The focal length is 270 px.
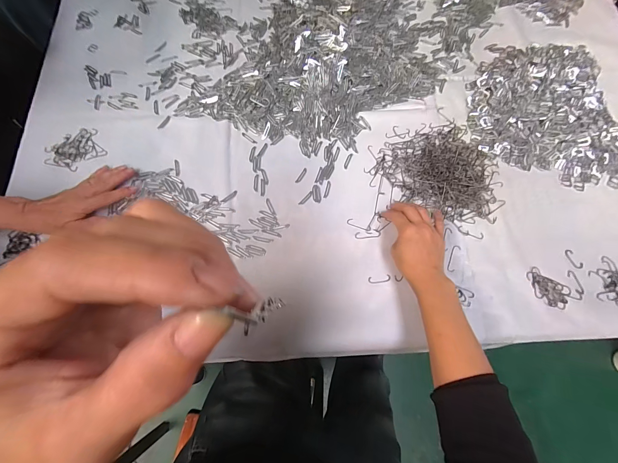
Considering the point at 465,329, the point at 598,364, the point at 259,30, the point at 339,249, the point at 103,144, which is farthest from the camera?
the point at 598,364

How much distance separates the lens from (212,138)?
497 mm

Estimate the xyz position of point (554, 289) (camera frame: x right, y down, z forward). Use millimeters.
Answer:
(378, 89, 419)

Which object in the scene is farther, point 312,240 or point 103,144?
point 103,144

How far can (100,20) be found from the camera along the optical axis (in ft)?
1.82

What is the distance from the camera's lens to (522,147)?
47.1 cm

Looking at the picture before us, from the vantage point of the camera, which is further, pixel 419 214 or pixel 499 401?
pixel 419 214

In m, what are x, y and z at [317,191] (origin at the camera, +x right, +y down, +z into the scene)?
(0.014, -0.070, 0.472)

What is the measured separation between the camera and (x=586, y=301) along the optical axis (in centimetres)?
41.3

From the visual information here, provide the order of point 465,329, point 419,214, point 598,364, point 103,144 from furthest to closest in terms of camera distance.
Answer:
point 598,364
point 103,144
point 419,214
point 465,329

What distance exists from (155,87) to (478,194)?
0.62 metres

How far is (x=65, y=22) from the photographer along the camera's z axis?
0.54m

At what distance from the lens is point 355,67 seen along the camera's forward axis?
0.50 metres

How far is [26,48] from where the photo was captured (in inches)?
23.75

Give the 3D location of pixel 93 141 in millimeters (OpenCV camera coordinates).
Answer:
(-394, -165, 497)

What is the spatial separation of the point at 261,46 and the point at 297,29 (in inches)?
3.07

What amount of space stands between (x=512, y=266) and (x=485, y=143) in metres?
0.22

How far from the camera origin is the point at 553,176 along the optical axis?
0.47m

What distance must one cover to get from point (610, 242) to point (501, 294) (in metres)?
0.21

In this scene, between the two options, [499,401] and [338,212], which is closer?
[499,401]

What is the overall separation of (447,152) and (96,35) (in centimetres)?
72.2

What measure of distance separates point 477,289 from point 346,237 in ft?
0.71

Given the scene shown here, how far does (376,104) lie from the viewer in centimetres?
51.1
